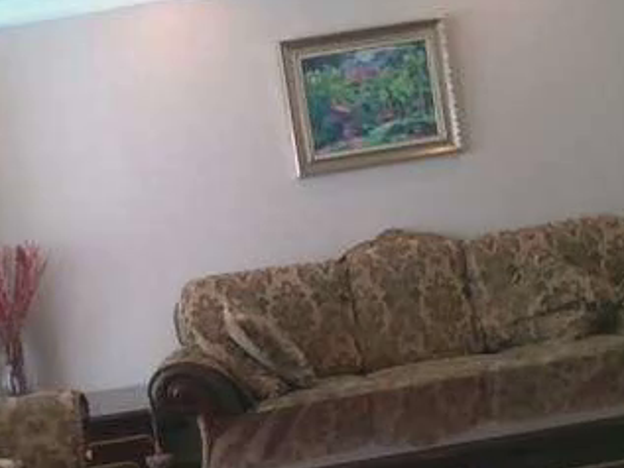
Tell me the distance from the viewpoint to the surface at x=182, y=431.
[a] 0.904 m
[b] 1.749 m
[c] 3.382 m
[c]
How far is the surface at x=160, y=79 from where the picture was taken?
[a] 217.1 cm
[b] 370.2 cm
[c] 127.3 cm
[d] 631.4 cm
[b]
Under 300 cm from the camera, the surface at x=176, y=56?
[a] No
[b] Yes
[a]
